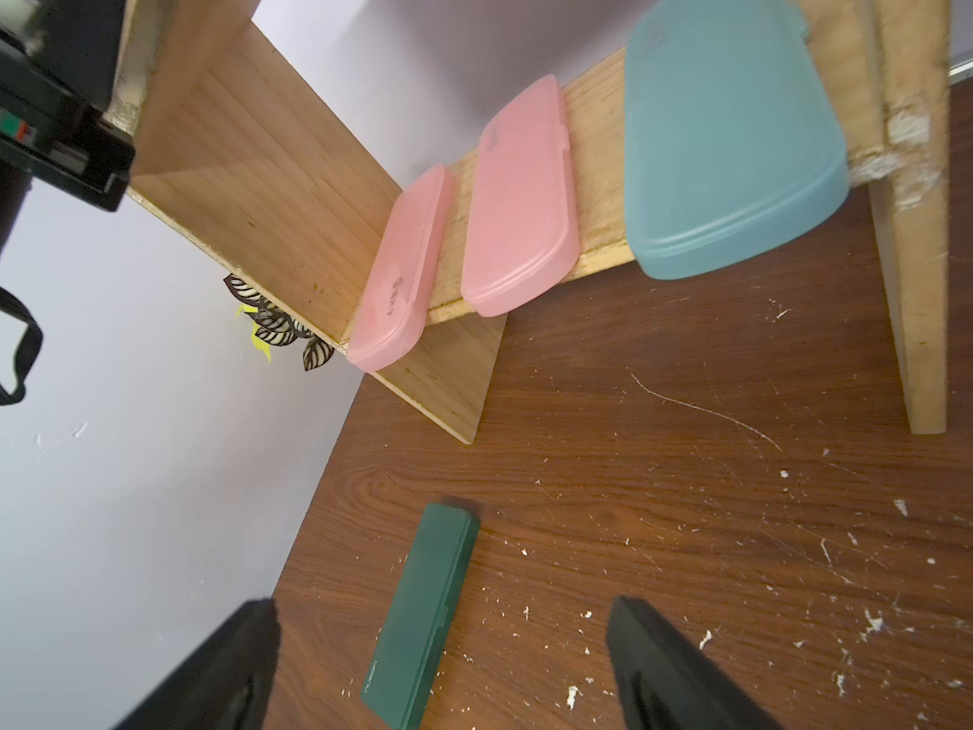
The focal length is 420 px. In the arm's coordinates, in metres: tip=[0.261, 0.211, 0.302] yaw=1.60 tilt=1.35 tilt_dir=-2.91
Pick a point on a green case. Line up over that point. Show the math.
Green case: at (407, 654)
Where the gripper would land: below the image
Error right in the image ≈ -0.267 m
Error up in the image ≈ 0.098 m
Image right, in the arm's axes = (cos(yaw), sin(yaw)) = (cos(1.60), sin(1.60)) = (-0.029, 1.000)
Image up, in the arm's axes = (-sin(yaw), cos(yaw)) = (-1.000, -0.029)
Move = error right · image right + error up · image up = -0.267 · (-0.029, 1.000) + 0.098 · (-1.000, -0.029) = (-0.090, -0.270) m
New position = tip + move = (0.261, 0.211) + (-0.090, -0.270) = (0.171, -0.059) m
Distance to move = √((-0.090)² + (-0.270)²) = 0.285 m
Lined up already (within 0.02 m)? 0.285 ≥ 0.02, so no
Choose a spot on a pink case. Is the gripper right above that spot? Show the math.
Pink case: at (390, 318)
Where the gripper would land: below the image
Error right in the image ≈ -0.079 m
Error up in the image ≈ 0.229 m
Image right, in the arm's axes = (cos(yaw), sin(yaw)) = (cos(1.60), sin(1.60)) = (-0.029, 1.000)
Image up, in the arm's axes = (-sin(yaw), cos(yaw)) = (-1.000, -0.029)
Move = error right · image right + error up · image up = -0.079 · (-0.029, 1.000) + 0.229 · (-1.000, -0.029) = (-0.227, -0.086) m
New position = tip + move = (0.261, 0.211) + (-0.227, -0.086) = (0.034, 0.125) m
Distance to move = √((-0.227)² + (-0.086)²) = 0.243 m
Lined up (within 0.02 m)? 0.243 ≥ 0.02, so no
